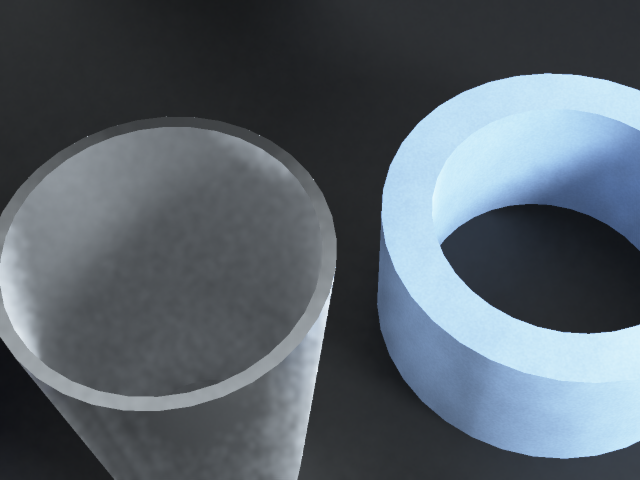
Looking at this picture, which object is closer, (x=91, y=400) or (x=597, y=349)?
(x=91, y=400)

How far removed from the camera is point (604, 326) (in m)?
0.340

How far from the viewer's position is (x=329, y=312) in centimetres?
34.5

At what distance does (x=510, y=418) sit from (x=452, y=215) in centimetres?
7.6

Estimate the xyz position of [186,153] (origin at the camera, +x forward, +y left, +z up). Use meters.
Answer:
(0.254, 0.031, 0.020)

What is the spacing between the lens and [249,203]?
26.1 centimetres

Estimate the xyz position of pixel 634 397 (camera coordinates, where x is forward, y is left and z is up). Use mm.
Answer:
(287, -82, -41)

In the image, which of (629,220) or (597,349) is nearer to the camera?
(597,349)

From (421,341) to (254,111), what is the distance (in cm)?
12.6

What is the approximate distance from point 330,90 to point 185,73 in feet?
0.176

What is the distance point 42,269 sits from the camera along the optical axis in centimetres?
25.0

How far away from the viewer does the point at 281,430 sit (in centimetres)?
25.1

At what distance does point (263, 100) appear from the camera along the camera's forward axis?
1.293ft

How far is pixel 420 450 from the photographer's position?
0.318 meters

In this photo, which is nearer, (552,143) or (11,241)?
(11,241)

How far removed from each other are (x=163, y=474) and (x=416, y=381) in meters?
0.099

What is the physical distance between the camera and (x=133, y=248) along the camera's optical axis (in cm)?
27.5

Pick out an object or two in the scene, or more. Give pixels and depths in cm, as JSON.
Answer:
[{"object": "cup", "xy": [172, 297], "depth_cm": 29.5}]
